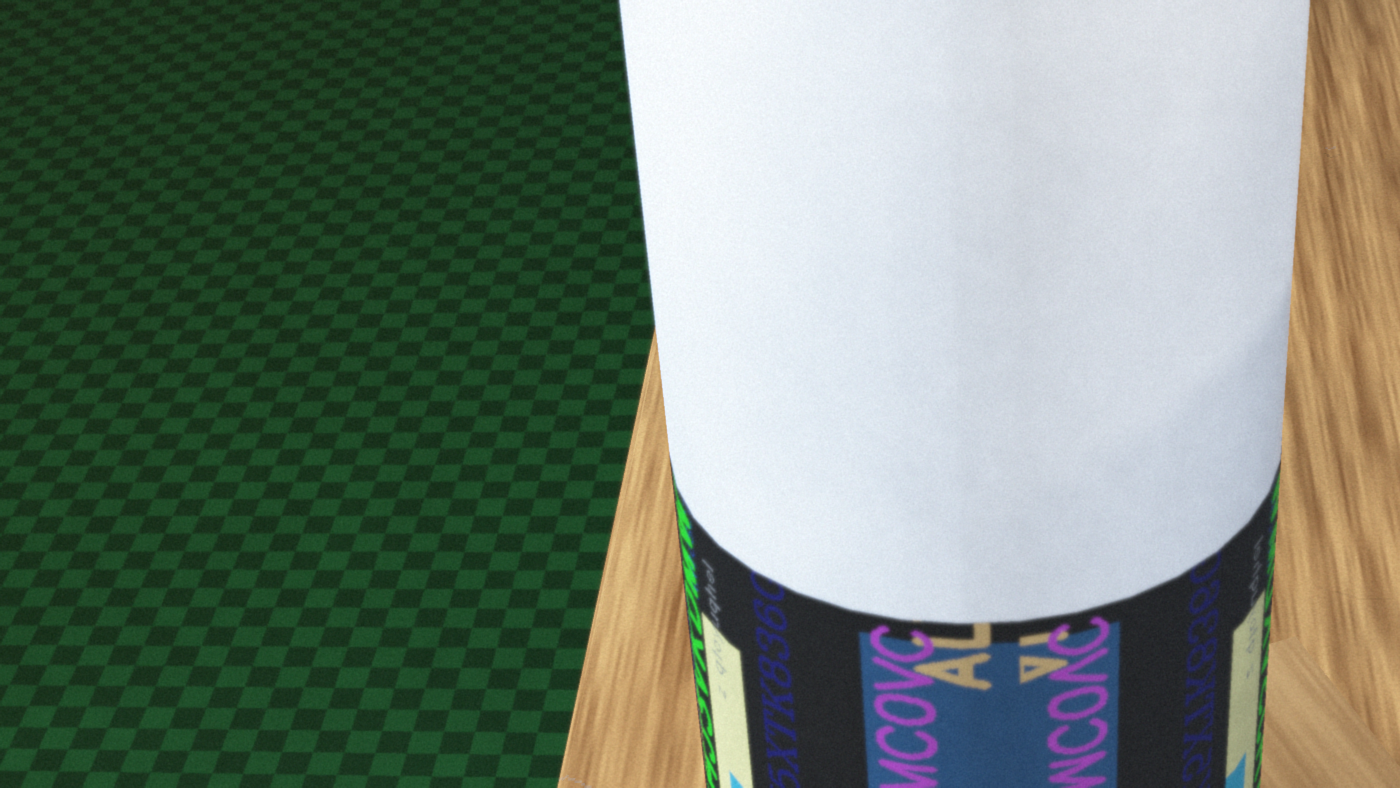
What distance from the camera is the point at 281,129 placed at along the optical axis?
94.49 inches

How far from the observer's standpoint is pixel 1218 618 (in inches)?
13.45

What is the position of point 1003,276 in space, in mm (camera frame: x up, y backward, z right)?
(14, -295, 36)

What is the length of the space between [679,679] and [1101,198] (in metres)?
0.282

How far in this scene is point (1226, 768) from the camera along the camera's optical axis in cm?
36.2

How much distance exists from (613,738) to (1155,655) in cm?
22.4

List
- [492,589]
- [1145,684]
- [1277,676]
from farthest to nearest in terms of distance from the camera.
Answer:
[492,589]
[1277,676]
[1145,684]

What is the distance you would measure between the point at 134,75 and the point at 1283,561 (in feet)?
6.905

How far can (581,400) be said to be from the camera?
1984 mm

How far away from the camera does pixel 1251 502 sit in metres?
0.337

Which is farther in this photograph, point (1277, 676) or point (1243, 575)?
point (1277, 676)

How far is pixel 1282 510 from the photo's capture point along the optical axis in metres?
0.587

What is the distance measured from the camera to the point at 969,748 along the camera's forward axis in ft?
1.112

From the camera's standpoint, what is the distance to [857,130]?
287 mm

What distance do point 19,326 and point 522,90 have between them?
0.553 meters

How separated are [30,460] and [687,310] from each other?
1.738 meters

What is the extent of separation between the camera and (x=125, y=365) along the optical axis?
81.91 inches

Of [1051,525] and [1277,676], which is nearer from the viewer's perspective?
[1051,525]

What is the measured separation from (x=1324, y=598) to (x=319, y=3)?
218.2cm

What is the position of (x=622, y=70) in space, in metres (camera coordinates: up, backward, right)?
(0.317, -2.442, -0.076)

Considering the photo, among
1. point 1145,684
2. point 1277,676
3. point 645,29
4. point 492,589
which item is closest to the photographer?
point 645,29

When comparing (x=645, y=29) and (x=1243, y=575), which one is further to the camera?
(x=1243, y=575)

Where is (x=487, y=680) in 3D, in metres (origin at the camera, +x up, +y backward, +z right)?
(-0.197, -1.716, -0.146)
